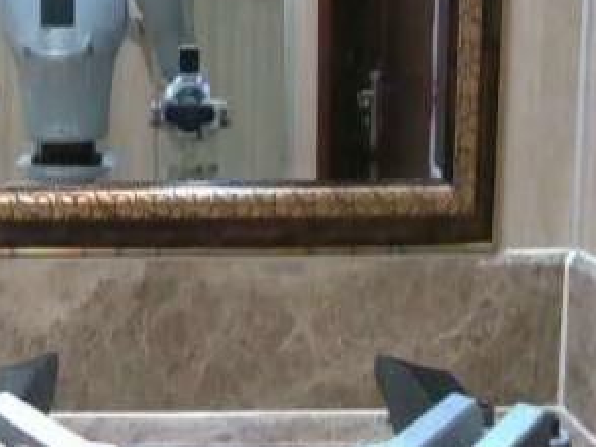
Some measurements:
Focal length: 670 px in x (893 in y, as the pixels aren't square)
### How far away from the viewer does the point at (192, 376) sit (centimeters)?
Around 66.8 centimeters.

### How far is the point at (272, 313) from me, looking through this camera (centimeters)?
Around 67.4 centimeters.

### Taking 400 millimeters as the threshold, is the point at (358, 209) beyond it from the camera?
Yes.

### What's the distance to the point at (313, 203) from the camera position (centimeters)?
Around 65.8 centimeters.

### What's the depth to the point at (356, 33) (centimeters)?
Around 165.2 centimeters.

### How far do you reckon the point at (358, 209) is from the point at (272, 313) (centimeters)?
Around 11.4 centimeters.

